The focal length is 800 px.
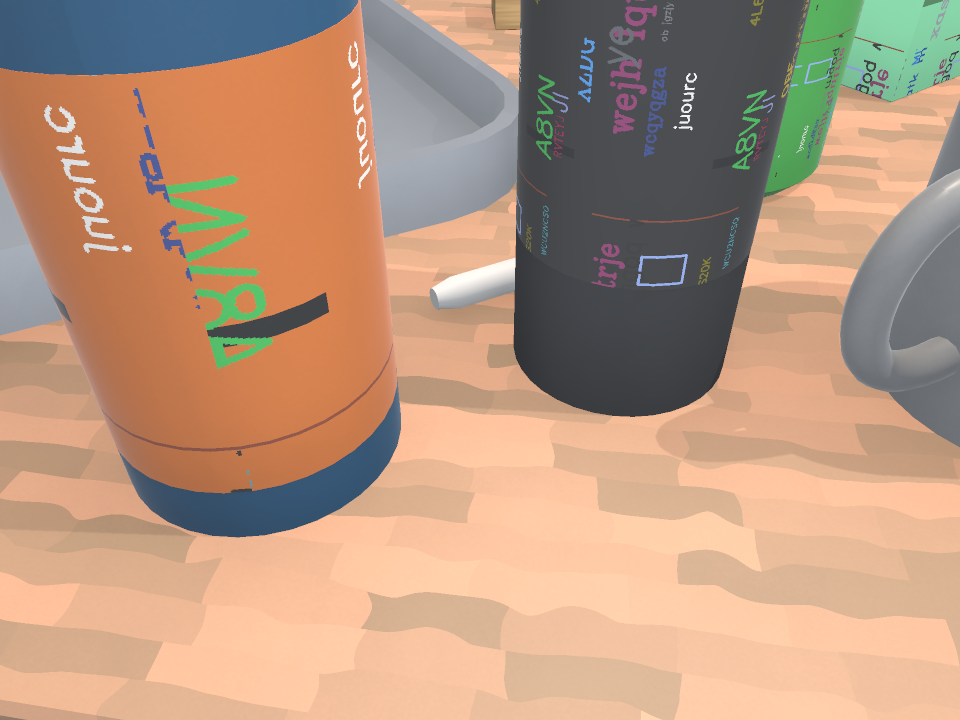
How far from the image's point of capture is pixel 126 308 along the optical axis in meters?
0.141

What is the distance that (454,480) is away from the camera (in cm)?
19.3

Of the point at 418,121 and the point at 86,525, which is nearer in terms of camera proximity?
the point at 86,525

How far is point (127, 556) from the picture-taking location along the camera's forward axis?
17.7 centimetres

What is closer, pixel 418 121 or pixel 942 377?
pixel 942 377

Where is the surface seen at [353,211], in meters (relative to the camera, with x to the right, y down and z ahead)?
(-0.024, -0.028, 0.151)

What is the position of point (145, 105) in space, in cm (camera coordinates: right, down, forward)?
(-4.9, -3.7, 11.8)

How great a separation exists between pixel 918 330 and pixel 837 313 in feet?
0.142

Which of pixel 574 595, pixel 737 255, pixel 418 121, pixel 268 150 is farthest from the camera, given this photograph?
pixel 418 121

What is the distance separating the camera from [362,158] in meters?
0.151

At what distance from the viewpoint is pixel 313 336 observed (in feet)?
0.509

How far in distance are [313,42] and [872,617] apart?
6.00 inches

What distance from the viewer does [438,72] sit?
36.8cm

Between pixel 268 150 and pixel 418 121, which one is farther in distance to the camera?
pixel 418 121

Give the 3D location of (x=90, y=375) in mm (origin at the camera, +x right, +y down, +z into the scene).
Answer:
(-79, 3, 164)

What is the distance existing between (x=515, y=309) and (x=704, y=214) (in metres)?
0.064

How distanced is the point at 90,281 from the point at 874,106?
350mm

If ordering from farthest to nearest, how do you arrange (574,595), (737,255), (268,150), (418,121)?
(418,121)
(737,255)
(574,595)
(268,150)

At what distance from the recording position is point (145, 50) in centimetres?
11.3

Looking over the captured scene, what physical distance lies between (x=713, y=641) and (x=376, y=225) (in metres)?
0.108

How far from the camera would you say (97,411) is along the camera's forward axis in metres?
0.213

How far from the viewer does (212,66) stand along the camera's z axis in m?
0.118

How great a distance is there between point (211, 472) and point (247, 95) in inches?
3.16
